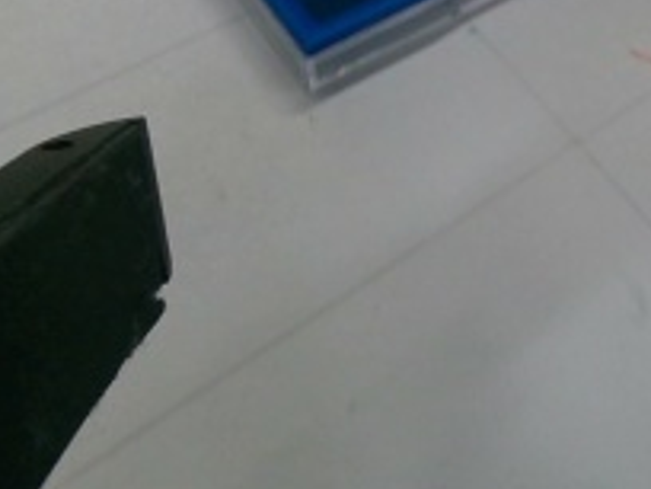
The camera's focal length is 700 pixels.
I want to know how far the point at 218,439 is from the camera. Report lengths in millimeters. 171 millimeters.
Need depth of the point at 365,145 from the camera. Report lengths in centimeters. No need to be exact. 20 centimeters.
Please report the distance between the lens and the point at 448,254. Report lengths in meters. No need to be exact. 0.18 meters.
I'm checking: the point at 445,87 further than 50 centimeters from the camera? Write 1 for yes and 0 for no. 0
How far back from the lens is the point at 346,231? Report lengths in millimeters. 189 millimeters.
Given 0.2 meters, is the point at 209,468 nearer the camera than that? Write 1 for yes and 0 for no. 1
